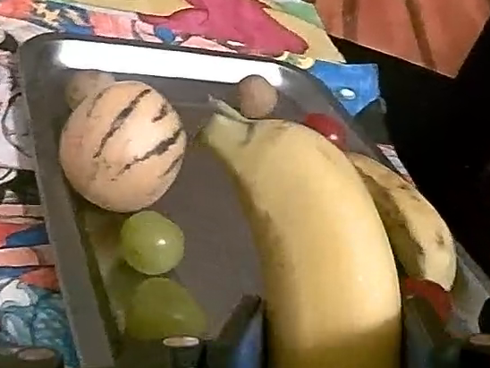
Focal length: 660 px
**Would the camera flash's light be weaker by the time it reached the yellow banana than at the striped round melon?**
no

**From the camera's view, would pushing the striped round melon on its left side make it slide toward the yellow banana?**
yes

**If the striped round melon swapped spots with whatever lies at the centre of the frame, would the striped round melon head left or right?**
right

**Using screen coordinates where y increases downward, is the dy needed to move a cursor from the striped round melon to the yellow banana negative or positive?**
positive

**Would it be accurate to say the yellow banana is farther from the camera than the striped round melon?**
no

